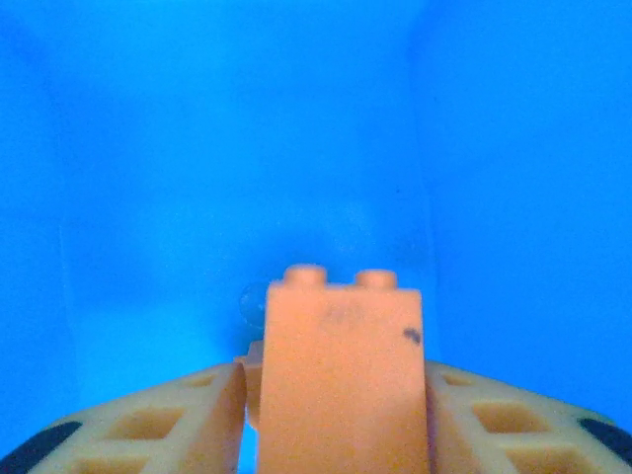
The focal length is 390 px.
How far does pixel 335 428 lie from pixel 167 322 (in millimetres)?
82

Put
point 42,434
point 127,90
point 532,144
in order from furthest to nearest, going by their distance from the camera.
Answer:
point 127,90
point 532,144
point 42,434

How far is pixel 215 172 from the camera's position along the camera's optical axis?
135 millimetres

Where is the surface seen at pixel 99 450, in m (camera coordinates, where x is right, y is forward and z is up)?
(-0.033, 0.057, -0.032)

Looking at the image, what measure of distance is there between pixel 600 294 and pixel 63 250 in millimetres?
147

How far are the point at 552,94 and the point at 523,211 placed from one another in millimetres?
26

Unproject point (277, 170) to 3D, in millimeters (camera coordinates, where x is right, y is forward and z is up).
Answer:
(-15, 137, 24)

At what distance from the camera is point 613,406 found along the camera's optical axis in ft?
0.224

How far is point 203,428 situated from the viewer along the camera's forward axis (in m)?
0.067

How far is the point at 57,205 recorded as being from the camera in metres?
0.126

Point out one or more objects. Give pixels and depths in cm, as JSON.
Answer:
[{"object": "upright orange lego", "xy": [341, 375], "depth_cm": 7.3}, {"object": "blue wall", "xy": [247, 178], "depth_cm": 13.6}]

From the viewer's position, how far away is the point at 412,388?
7.4 centimetres

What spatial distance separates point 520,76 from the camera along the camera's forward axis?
85mm

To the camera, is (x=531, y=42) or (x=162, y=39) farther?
(x=162, y=39)

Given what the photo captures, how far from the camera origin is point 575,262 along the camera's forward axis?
74 mm

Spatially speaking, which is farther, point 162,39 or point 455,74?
point 162,39

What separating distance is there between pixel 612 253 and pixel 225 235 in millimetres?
108

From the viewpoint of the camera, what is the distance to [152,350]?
0.131 metres
